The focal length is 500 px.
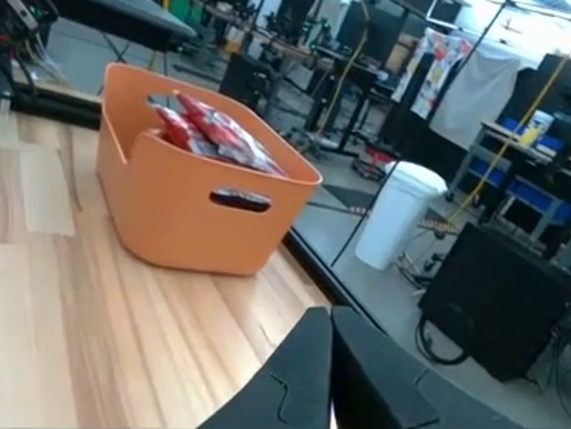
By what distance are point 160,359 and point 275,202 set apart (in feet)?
0.571

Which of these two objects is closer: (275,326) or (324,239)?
(275,326)

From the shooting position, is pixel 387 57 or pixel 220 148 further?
pixel 387 57

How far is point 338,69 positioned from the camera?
15.581 ft

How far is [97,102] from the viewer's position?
80.0 centimetres

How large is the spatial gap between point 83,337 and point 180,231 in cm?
12.7

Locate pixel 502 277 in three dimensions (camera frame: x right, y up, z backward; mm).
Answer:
(1055, -307, -2392)

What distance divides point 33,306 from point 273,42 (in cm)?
477.9

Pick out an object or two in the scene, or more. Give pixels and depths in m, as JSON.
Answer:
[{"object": "bags", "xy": [214, 126], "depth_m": 0.496}]

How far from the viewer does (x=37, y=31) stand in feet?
1.753

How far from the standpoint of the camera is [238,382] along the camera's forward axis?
0.367 metres

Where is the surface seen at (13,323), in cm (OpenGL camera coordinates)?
(-18.5, -7.4, -33.2)

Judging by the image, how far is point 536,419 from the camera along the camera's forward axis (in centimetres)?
218.9

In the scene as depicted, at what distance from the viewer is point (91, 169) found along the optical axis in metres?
0.596

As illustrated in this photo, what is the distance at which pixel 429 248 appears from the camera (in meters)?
3.599

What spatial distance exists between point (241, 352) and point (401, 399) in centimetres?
34.8

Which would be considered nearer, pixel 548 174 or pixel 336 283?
pixel 336 283

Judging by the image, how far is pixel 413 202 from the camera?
2.890 meters
